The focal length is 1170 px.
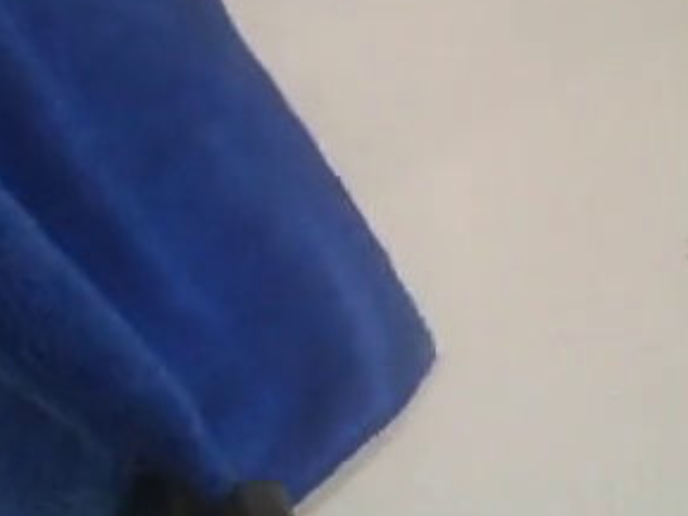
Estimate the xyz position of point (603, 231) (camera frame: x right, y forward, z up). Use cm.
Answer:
(9.0, 42.5, 0.9)

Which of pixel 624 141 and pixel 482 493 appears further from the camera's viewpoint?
pixel 624 141

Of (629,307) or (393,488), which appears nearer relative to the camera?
(393,488)

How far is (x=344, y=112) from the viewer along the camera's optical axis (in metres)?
0.373

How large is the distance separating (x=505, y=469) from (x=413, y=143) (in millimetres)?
107

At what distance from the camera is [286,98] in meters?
0.361

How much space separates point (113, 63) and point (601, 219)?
194 millimetres

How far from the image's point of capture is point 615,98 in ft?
1.485

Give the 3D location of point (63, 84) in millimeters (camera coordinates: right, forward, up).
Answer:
(-72, 297, 45)

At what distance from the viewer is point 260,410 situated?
30.3 centimetres

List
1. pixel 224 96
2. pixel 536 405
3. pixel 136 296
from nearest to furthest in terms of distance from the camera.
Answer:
1. pixel 136 296
2. pixel 224 96
3. pixel 536 405

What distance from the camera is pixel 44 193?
0.282 meters

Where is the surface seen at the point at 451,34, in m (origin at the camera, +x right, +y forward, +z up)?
(0.036, 0.413, 0.077)

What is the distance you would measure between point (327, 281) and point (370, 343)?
0.84 inches

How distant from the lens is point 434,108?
397 mm

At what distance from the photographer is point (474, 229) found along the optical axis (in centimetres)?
39.0

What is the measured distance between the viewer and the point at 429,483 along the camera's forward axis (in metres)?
0.347

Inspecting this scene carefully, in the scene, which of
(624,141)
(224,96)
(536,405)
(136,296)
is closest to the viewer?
(136,296)

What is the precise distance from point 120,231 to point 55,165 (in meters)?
0.023

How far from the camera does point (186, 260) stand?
0.997ft

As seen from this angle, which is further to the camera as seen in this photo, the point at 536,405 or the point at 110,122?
the point at 536,405

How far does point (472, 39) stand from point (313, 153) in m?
0.100

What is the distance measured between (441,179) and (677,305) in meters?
0.106
